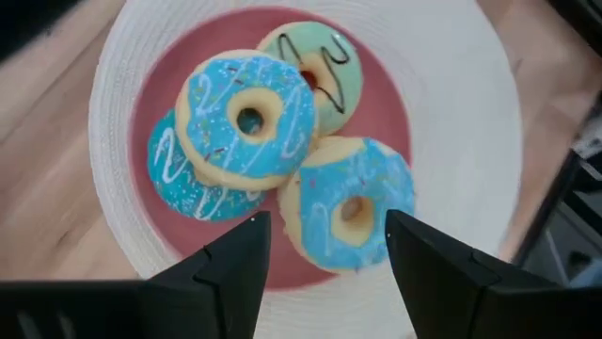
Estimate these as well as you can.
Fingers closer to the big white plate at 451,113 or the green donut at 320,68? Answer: the green donut
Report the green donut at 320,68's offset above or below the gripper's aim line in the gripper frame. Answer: up: 5.1 cm
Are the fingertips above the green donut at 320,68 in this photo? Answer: no
